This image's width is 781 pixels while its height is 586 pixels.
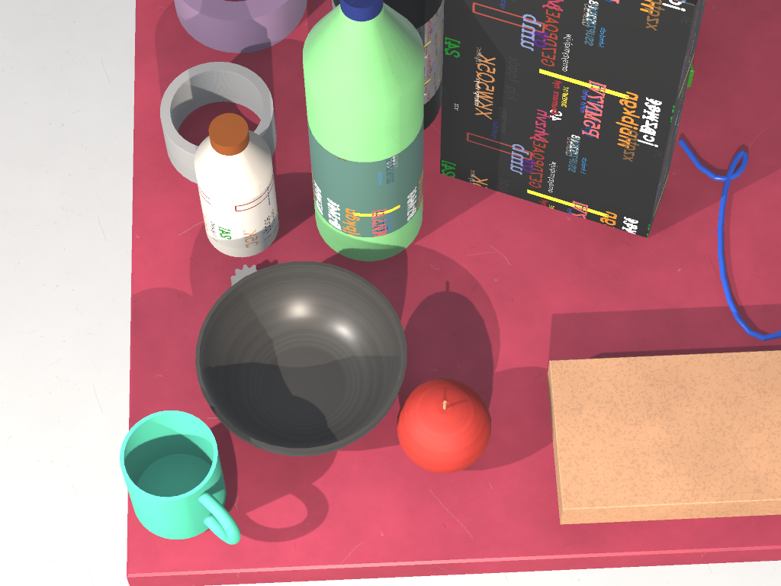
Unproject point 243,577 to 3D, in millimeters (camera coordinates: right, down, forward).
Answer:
(-111, 215, 1586)

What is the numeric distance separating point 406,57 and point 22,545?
1178 millimetres

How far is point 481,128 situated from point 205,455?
0.335 m

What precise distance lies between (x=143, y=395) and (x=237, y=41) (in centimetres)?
32.8

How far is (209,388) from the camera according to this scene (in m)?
1.601

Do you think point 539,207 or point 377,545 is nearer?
point 377,545

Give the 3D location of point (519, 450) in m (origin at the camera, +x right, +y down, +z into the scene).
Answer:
(0.099, 0.122, 1.618)

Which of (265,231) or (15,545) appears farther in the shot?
(15,545)

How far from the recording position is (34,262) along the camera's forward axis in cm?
264.8

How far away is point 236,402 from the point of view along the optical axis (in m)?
1.623

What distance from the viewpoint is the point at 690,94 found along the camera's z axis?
5.797 feet

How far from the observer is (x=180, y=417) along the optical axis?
155.3 centimetres

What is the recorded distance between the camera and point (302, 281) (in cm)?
164.5

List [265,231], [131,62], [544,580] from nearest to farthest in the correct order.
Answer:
[265,231], [544,580], [131,62]

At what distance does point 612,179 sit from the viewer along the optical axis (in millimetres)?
1644

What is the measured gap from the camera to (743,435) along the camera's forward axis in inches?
62.53

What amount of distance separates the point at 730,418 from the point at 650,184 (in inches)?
7.57

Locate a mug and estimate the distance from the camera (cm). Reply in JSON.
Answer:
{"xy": [175, 469], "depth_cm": 160.9}
